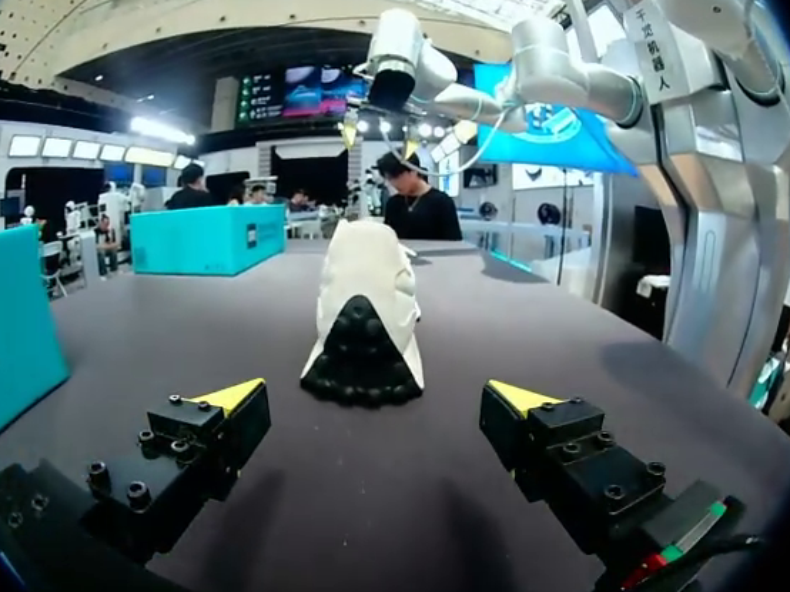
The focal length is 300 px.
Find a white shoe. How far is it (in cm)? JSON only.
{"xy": [362, 307], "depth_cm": 18.2}
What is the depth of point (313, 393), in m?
0.209
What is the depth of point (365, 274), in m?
0.191
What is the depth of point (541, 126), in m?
1.411
